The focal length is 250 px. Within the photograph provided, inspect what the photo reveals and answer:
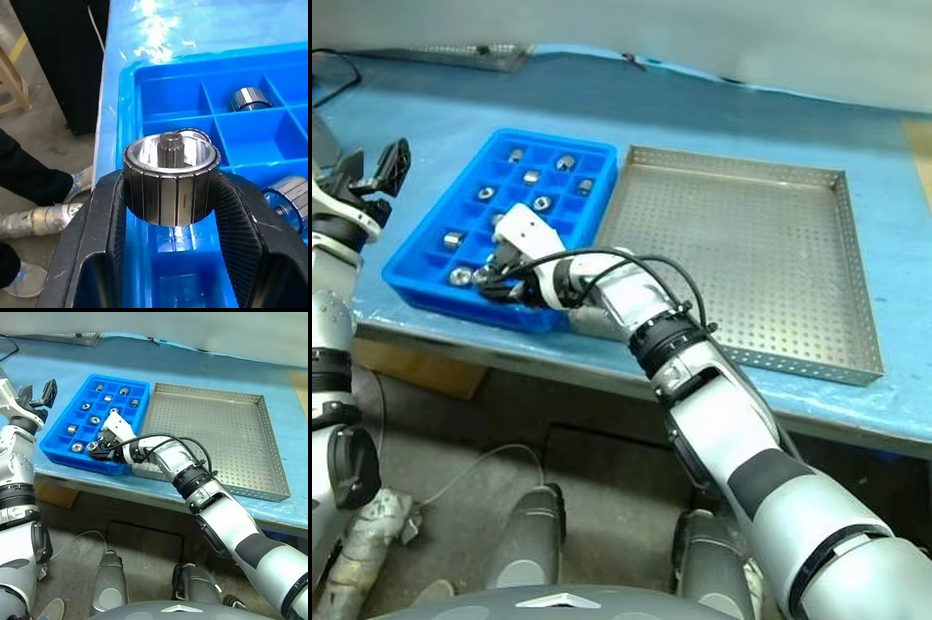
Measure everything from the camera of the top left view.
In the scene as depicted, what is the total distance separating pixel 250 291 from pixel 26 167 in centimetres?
81.0

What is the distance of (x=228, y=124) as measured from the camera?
190mm

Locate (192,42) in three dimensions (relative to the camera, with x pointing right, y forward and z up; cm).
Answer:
(5.4, 35.5, 15.5)

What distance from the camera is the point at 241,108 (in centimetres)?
20.3

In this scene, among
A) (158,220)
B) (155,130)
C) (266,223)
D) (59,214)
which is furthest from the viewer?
(59,214)

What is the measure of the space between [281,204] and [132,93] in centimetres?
12.2

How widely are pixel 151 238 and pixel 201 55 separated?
152 mm

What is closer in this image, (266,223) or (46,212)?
(266,223)

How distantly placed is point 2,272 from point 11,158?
1.102 ft

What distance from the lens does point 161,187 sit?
81mm

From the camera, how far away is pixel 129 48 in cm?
35.6

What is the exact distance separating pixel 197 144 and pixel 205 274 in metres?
0.090

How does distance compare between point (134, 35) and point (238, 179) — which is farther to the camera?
point (134, 35)

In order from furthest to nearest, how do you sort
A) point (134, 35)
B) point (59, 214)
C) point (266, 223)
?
point (59, 214), point (134, 35), point (266, 223)

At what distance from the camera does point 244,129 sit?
19.6 centimetres

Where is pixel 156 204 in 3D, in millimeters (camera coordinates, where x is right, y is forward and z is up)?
(1, 85, -17)

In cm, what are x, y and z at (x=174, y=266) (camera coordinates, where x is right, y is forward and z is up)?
(1.1, 13.7, -6.0)

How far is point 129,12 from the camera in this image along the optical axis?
0.450m

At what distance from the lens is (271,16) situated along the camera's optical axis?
0.392 metres

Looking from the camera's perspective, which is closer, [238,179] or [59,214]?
[238,179]

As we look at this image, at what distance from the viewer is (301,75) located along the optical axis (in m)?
0.219

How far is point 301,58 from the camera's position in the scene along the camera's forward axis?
21.0cm
